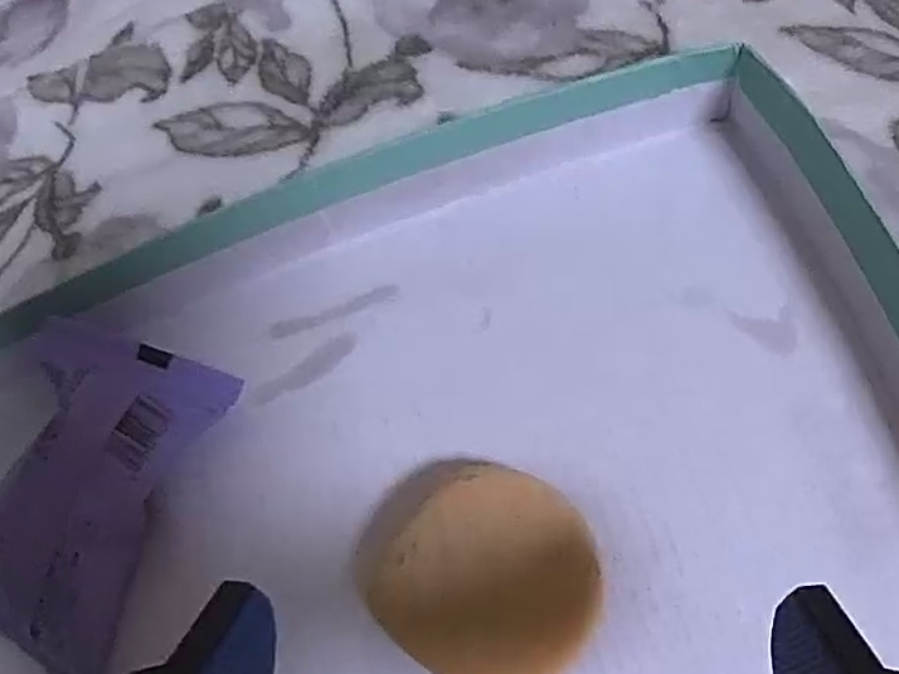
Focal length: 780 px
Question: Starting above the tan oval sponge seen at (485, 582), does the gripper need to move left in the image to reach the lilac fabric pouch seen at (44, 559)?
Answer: Yes.

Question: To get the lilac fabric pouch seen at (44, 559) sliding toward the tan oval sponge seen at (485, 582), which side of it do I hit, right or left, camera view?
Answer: Left.

